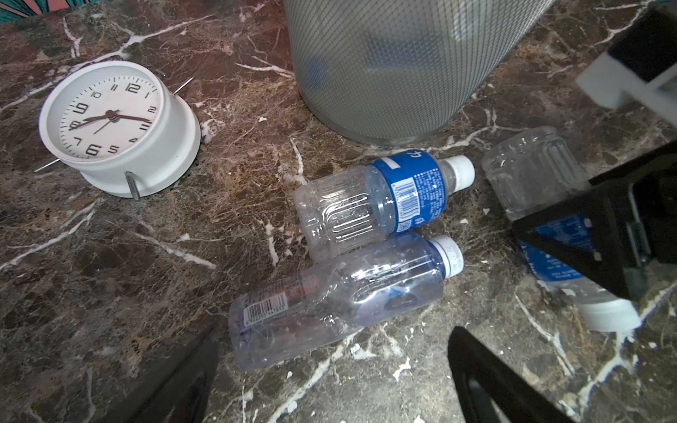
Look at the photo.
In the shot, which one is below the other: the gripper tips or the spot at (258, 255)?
the gripper tips
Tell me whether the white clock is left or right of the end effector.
left
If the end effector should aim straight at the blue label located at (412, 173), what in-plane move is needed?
66 mm to the right, 23 mm up
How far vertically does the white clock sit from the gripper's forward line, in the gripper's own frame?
49 mm up
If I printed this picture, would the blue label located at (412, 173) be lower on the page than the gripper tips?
no
